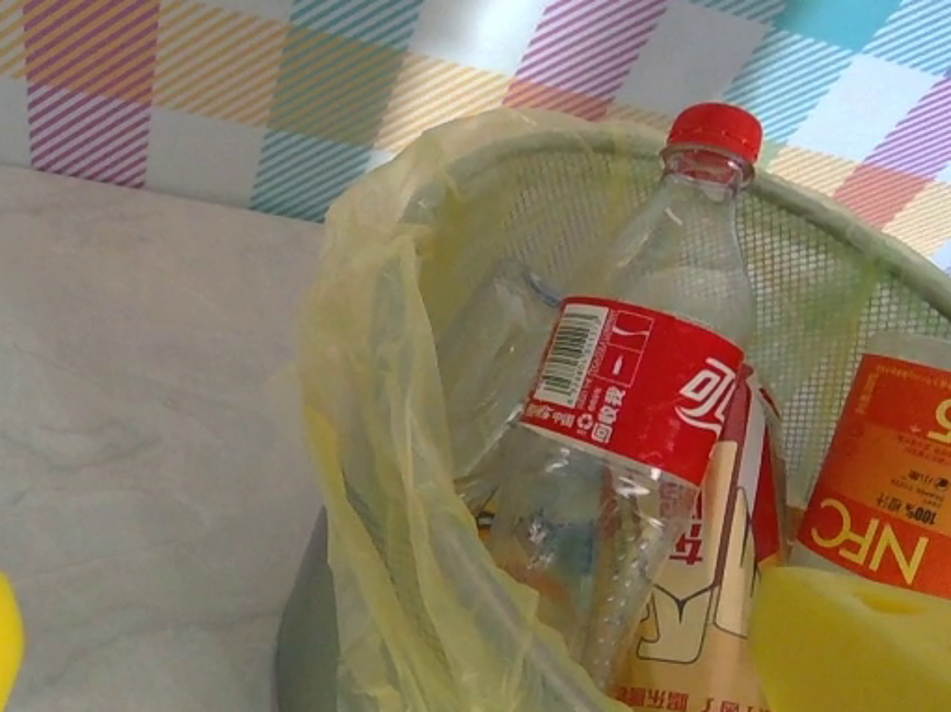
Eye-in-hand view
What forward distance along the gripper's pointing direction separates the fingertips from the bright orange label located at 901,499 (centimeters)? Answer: 12.5
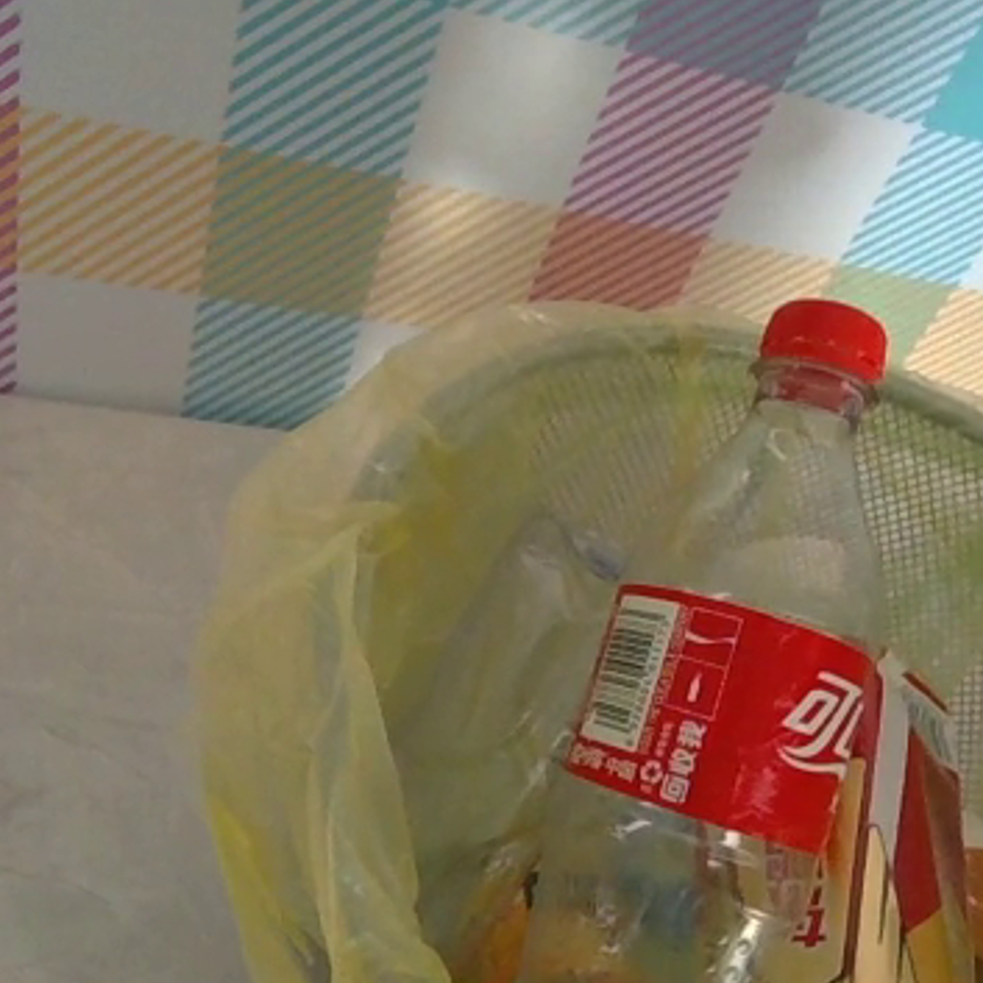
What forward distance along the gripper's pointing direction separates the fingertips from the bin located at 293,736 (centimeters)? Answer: 7.2
